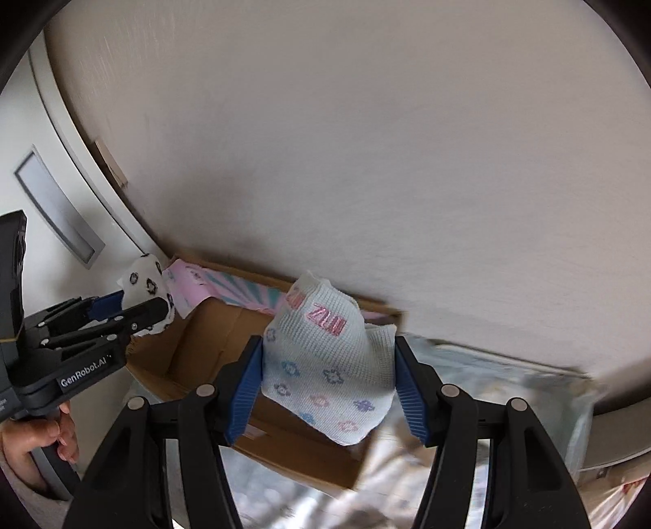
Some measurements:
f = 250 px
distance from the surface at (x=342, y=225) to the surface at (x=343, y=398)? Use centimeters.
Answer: 11.6 centimeters
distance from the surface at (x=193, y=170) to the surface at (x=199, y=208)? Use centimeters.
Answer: 5.0 centimeters
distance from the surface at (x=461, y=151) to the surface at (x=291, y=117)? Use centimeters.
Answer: 8.9 centimeters
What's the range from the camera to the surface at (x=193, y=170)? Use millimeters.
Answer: 180 millimeters
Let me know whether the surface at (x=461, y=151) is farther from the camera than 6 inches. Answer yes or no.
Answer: no
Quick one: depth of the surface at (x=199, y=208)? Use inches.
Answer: 8.8 inches
